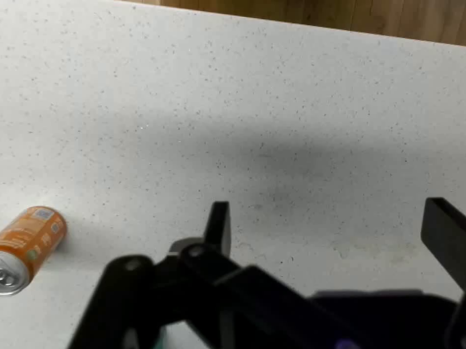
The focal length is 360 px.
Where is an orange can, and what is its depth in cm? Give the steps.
Location: (18, 250)
Edges: (0, 232), (37, 271)
Size in pixels = √((37 − 0)² + (271 − 232)²) = 54 px
Physical size ≈ 5.7 cm
Distance from the camera = focal length × physical size ÷ size in pixels = 360 × 5.7 ÷ 54 = 38.0 cm
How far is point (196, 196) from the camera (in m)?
0.47
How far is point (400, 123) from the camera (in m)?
0.47
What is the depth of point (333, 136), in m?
0.47
